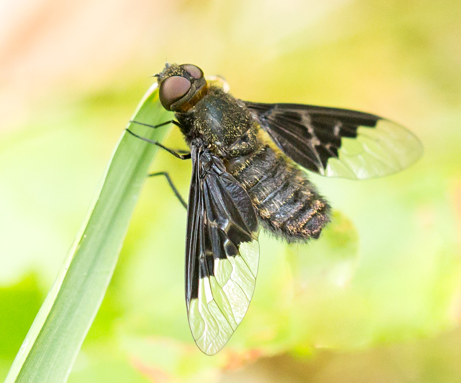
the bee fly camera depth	2.9 centimetres
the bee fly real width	1.1 centimetres
